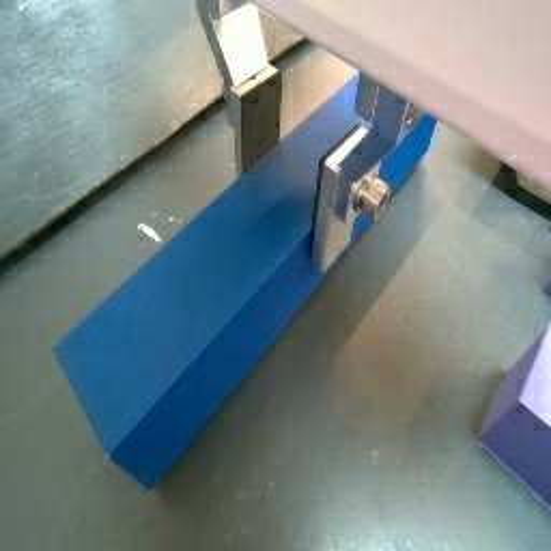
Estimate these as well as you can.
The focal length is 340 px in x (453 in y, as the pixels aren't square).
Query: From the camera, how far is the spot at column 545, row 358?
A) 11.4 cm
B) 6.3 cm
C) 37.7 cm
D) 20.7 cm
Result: A) 11.4 cm
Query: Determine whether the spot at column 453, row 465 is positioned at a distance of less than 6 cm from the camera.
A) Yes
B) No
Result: B) No
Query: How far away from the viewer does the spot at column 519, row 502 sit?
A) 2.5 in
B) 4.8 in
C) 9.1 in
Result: B) 4.8 in
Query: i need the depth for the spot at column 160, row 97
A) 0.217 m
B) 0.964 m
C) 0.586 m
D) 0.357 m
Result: A) 0.217 m
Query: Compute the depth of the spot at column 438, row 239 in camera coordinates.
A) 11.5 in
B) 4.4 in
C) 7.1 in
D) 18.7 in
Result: C) 7.1 in
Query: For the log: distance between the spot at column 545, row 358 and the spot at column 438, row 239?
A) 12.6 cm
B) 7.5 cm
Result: B) 7.5 cm
